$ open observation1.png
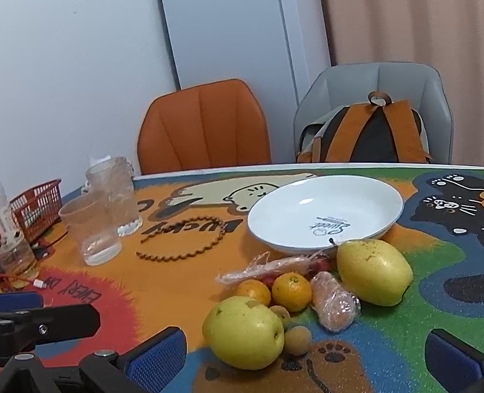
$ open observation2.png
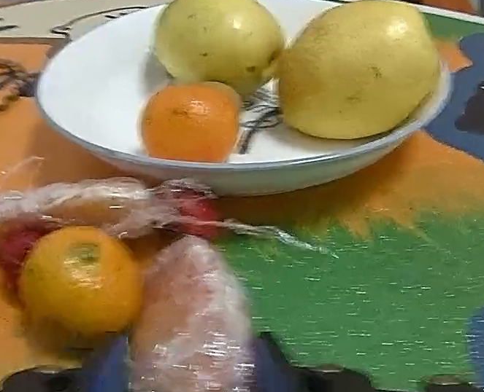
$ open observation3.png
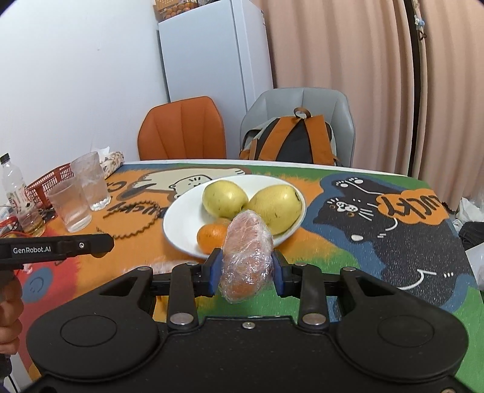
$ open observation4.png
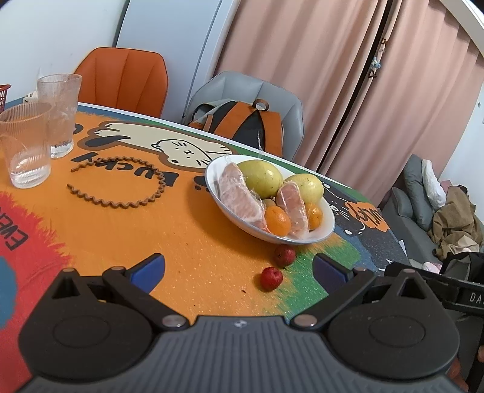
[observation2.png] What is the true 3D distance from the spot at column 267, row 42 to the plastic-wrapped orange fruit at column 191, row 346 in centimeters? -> About 16.9 cm
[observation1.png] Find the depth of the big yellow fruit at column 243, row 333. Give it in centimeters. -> About 28.7 cm
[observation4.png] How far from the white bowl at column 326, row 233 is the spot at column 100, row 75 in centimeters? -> About 109.0 cm
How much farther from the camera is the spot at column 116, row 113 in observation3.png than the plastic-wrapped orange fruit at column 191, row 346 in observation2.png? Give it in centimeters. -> 77.6 cm
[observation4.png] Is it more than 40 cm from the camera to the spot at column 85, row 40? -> Yes
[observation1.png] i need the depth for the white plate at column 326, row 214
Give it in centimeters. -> About 52.7 cm
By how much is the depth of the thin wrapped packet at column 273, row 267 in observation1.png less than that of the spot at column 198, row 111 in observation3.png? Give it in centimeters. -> 71.7 cm
